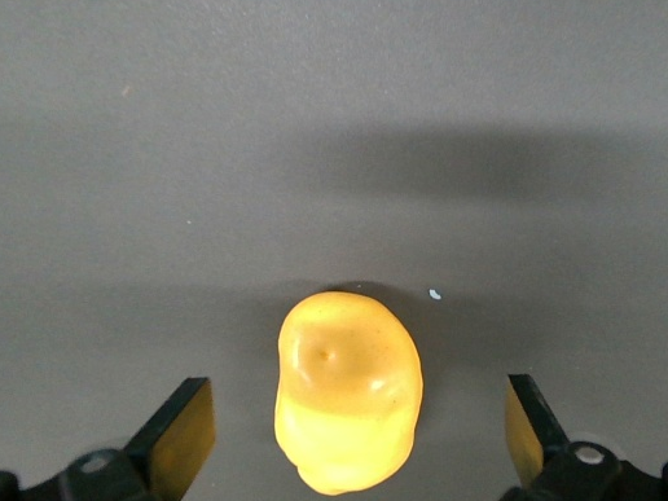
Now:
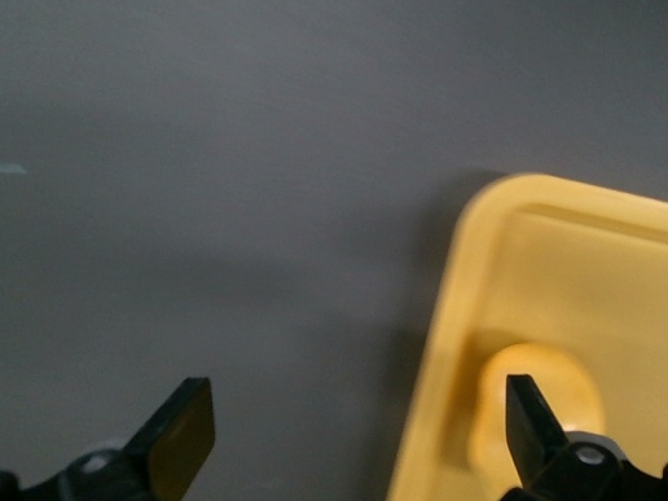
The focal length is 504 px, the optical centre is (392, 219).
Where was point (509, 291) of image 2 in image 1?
out of view
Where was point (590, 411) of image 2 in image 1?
out of view
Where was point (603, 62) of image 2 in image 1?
out of view
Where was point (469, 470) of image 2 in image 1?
out of view
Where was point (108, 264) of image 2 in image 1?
[545, 382]
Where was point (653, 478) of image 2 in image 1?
on the gripper
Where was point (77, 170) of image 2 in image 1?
[509, 287]
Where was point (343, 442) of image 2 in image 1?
out of view
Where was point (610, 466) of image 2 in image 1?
on the gripper
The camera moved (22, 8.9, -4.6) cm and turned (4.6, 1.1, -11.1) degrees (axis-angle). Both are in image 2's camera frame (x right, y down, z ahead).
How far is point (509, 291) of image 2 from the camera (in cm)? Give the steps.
Match in image 1: out of view, so can't triangulate
Depth by eye ≈ 28.4 cm
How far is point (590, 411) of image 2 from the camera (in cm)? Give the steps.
Match in image 1: out of view, so can't triangulate
Depth by eye ≈ 25.3 cm
